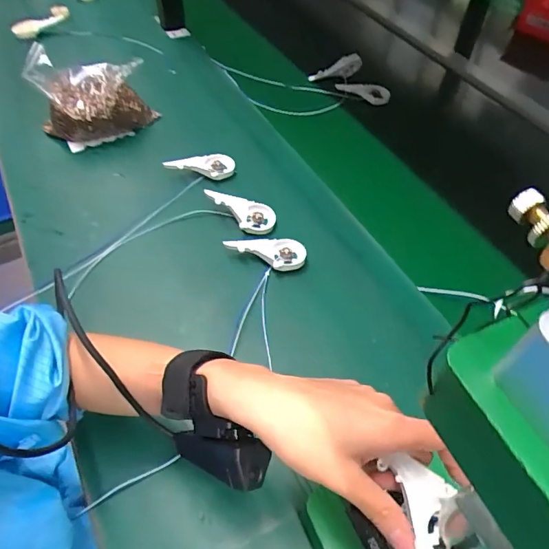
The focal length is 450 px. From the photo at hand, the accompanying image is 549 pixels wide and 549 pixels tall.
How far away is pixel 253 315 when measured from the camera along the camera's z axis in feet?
1.743

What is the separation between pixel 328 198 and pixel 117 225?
274 mm

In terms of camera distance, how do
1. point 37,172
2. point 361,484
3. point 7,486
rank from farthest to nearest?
point 37,172 > point 7,486 > point 361,484

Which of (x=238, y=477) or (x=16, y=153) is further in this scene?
(x=16, y=153)

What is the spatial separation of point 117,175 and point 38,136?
0.538 ft

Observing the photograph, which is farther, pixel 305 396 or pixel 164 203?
pixel 164 203

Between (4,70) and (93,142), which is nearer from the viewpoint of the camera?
(93,142)

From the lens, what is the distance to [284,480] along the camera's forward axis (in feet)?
1.231

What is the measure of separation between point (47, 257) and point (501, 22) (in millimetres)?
1250

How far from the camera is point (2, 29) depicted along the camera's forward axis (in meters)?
0.910

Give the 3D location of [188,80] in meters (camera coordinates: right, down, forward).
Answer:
(-0.160, -0.359, 0.831)

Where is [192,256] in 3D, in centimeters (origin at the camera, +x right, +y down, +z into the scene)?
(-10.1, -2.2, 55.0)

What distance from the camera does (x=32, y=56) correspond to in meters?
0.664

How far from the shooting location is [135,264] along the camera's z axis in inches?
21.54

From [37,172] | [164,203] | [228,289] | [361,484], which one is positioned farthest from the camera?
[37,172]

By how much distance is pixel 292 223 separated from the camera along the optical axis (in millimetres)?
579

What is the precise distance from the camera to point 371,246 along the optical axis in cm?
55.8

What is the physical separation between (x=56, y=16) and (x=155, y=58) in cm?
29.0

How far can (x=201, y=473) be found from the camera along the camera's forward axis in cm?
38.8

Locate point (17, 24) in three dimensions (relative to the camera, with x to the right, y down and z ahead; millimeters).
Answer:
(-528, -514, 923)

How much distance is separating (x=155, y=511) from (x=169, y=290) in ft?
0.782

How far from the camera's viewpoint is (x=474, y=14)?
3.832 ft

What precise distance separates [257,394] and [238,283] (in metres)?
0.271
